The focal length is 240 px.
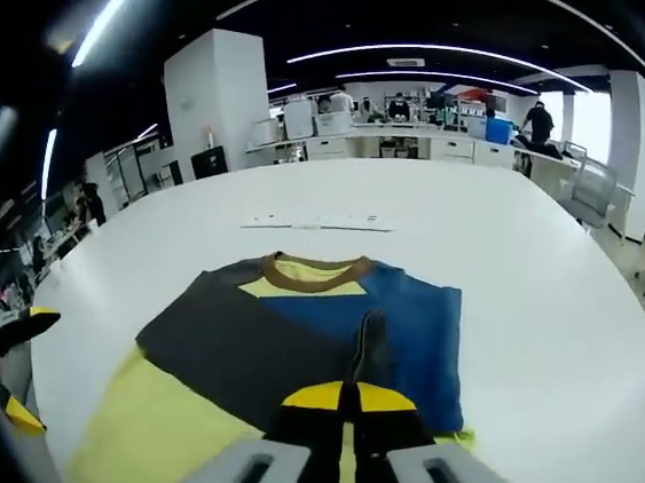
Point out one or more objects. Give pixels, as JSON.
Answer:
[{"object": "white table", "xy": [561, 309]}]

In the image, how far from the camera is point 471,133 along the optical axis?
2154 mm

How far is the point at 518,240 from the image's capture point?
29.4 cm

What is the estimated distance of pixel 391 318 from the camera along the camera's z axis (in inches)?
8.21

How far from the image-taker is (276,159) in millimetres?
3089

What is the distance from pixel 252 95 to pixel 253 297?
3257 millimetres

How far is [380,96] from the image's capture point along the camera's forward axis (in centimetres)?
553.3

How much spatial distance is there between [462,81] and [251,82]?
17.532 ft

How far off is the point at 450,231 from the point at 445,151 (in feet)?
6.41

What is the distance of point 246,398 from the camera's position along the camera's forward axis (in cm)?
15.6

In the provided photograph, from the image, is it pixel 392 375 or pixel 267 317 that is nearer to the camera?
pixel 392 375

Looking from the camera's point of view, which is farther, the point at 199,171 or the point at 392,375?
the point at 199,171

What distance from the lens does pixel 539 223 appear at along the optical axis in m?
0.33

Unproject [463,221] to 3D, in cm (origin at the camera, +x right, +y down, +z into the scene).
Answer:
(24.1, -4.1, 36.7)

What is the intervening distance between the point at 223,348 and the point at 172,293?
0.17 metres

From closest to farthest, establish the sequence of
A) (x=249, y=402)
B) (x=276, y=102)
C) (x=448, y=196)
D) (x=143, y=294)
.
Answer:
1. (x=249, y=402)
2. (x=143, y=294)
3. (x=448, y=196)
4. (x=276, y=102)

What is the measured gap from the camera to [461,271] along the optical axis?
25.7 centimetres

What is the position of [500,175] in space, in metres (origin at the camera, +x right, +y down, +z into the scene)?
(0.570, -0.239, 0.619)
